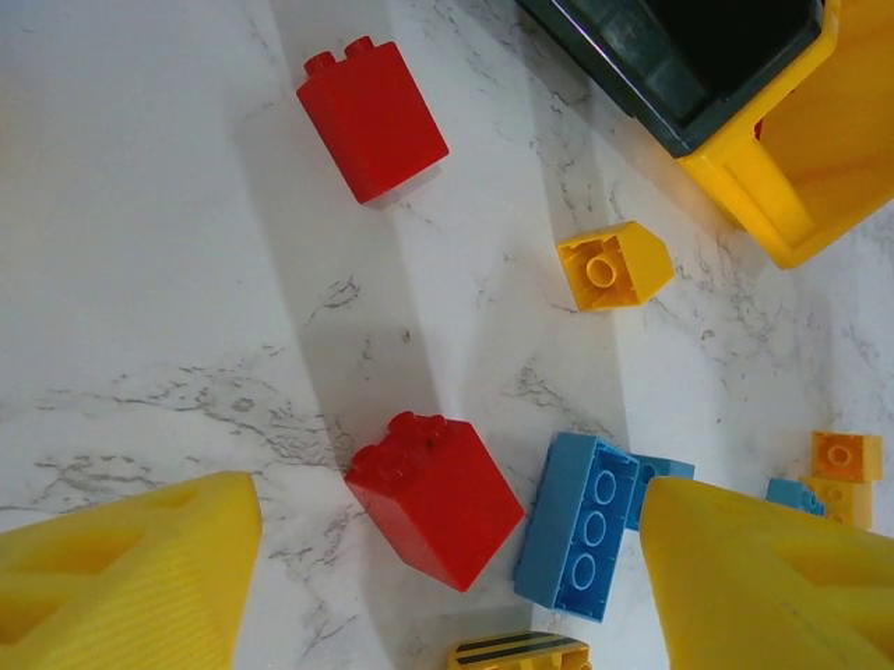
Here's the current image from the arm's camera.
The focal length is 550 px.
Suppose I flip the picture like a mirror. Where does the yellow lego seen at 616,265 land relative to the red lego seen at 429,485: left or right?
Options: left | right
left
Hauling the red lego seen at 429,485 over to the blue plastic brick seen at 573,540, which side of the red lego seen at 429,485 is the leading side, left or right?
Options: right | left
right
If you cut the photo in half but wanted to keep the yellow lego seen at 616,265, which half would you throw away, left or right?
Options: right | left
left
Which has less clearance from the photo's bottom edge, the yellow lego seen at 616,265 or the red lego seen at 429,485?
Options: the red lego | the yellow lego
the red lego
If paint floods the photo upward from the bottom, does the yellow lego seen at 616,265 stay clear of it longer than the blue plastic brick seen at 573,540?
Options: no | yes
yes
